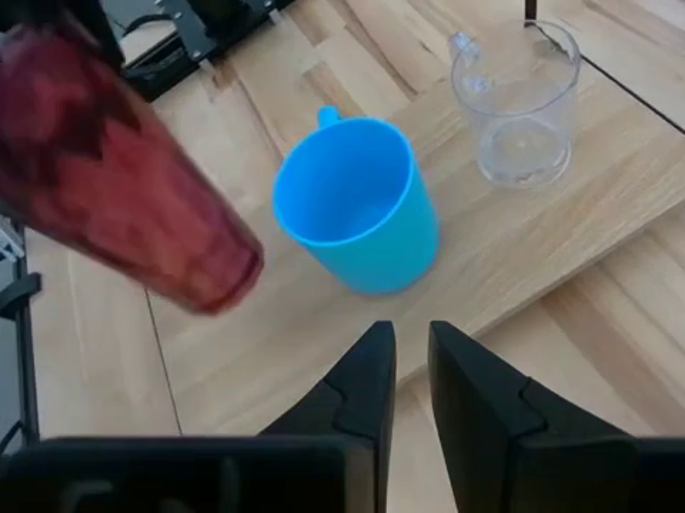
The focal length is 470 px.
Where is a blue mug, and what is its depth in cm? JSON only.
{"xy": [350, 198], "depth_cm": 33.6}
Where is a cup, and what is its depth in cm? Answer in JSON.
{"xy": [514, 73], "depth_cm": 37.9}
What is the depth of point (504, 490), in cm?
6.5
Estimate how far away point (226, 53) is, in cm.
59.7
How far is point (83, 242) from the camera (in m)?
0.227
